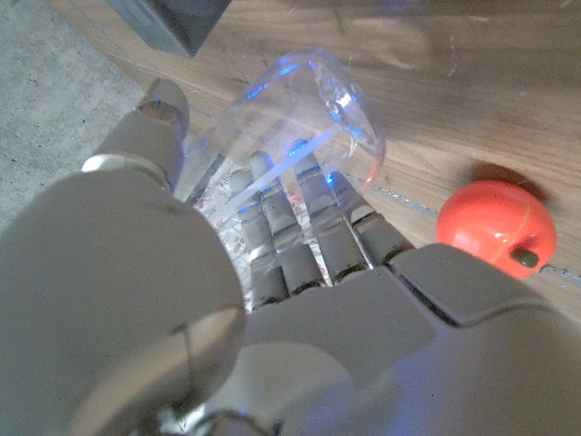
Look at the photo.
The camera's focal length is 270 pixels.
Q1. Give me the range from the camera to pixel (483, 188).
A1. ~15.0cm

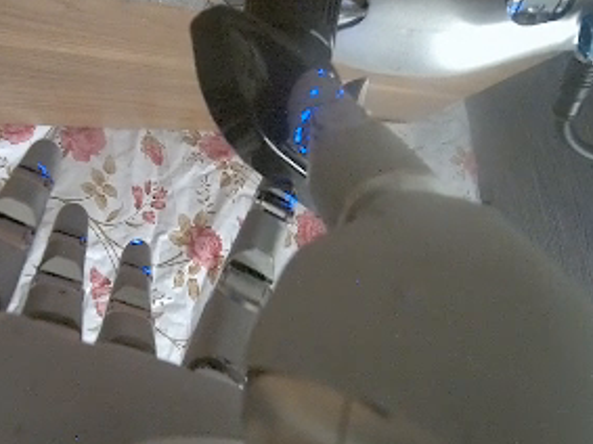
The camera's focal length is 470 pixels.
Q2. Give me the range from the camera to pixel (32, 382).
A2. ~5.8cm

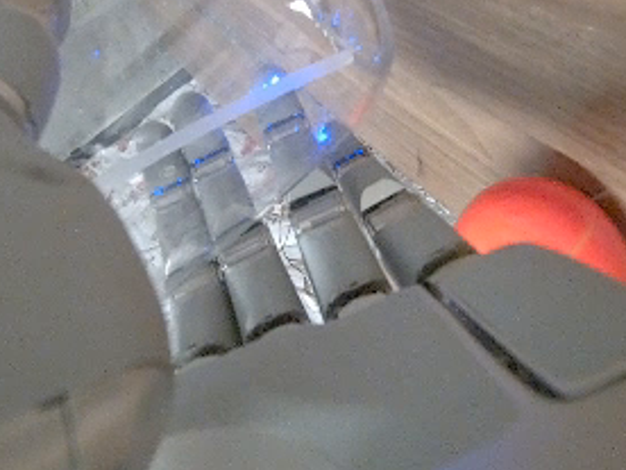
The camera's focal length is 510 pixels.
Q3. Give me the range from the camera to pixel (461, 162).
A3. ~25.5cm

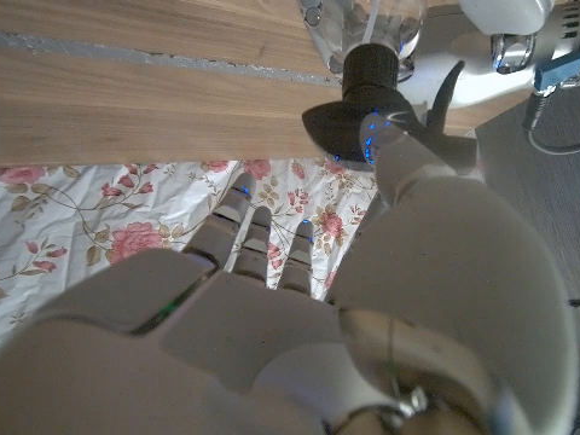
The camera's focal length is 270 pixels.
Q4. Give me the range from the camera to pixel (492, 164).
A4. ~167.3cm

